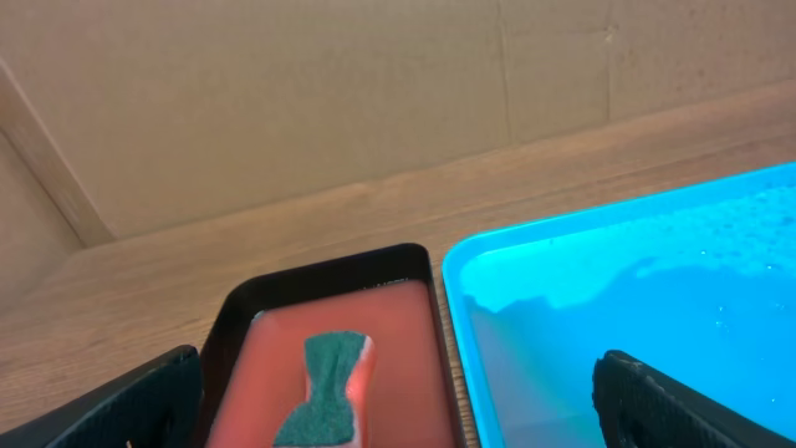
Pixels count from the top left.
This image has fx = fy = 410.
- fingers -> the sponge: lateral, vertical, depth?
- left 0.043 m / down 0.135 m / forward 0.089 m
